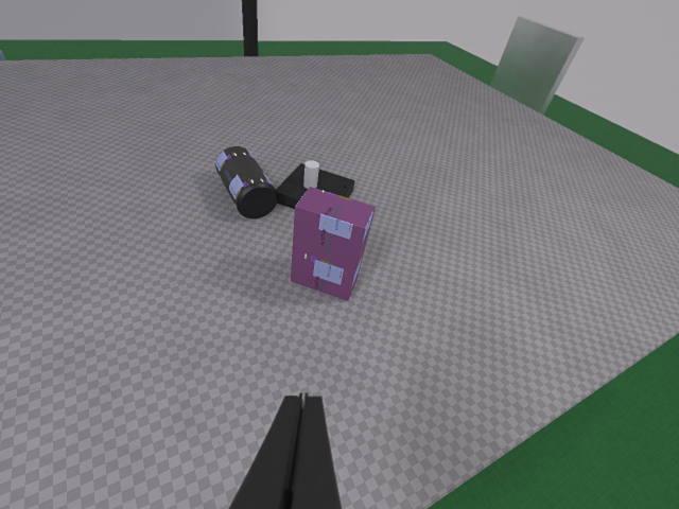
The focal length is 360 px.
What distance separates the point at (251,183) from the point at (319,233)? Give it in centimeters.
17.4 centimeters

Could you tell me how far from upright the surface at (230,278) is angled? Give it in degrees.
90 degrees

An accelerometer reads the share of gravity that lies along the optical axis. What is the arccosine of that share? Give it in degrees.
46 degrees

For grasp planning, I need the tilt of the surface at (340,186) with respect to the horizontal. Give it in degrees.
0 degrees

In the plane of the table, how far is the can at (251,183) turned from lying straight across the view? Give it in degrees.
61 degrees

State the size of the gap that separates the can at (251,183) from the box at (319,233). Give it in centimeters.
10.8 centimeters

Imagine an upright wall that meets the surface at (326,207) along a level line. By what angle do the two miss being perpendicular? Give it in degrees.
0 degrees

